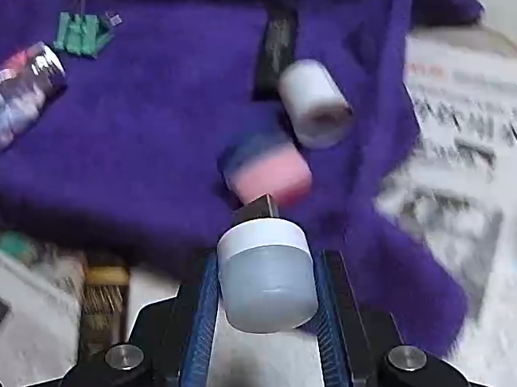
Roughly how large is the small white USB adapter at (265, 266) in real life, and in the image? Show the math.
True size ~ 3.5 cm
Edge pixels: (257, 198), (273, 333)
Size in the image = sqrt((273 - 257)**2 + (333 - 198)**2) = 136 px
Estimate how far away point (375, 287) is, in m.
0.167
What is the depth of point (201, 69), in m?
0.297
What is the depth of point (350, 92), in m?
0.263
